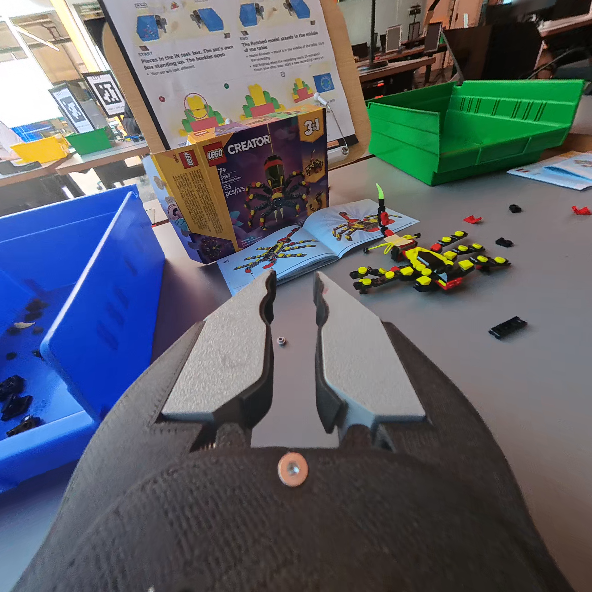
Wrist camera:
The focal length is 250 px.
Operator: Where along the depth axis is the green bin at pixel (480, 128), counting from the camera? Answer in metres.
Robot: Around 0.504 metres
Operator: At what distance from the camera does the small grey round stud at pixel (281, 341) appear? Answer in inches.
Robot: Around 8.8 inches
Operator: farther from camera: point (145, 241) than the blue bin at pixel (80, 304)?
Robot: Yep
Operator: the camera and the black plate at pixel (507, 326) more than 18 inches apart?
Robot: Nope
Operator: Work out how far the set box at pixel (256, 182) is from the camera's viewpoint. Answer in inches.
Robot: Around 12.0 inches
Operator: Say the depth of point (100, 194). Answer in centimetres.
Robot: Around 31.2 centimetres
